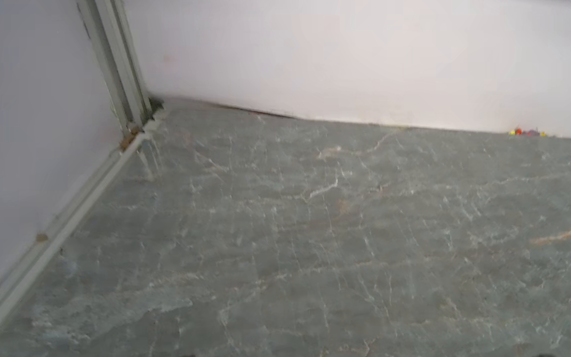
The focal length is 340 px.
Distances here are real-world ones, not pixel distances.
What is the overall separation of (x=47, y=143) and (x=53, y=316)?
18.8 centimetres

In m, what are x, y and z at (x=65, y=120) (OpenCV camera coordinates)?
(-0.220, -0.056, 0.410)

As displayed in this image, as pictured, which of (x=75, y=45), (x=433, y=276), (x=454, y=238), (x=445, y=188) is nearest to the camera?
(x=433, y=276)

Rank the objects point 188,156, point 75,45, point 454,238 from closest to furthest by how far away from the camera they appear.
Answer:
point 454,238 → point 188,156 → point 75,45

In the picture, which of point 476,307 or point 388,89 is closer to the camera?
point 476,307

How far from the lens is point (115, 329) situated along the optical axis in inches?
9.92

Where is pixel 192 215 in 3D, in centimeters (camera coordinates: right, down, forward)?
(-7.9, 3.1, 32.9)

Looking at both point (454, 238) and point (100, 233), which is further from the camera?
point (100, 233)

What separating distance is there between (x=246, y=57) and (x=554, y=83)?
1.393 ft

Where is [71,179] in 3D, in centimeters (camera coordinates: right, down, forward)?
(-22.0, 0.1, 41.9)

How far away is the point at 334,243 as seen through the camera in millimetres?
294

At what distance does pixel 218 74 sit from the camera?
47.7 centimetres

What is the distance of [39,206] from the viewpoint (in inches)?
14.99

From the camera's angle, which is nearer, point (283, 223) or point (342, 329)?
point (342, 329)

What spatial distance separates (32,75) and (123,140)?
0.132 m

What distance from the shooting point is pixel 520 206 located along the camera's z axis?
1.030ft

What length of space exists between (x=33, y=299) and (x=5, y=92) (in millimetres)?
176

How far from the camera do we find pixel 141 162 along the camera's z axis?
0.392 m

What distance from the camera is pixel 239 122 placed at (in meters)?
0.451

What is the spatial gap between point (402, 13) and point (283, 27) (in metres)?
0.148

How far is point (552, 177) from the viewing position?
34.7 centimetres

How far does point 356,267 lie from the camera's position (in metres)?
0.273
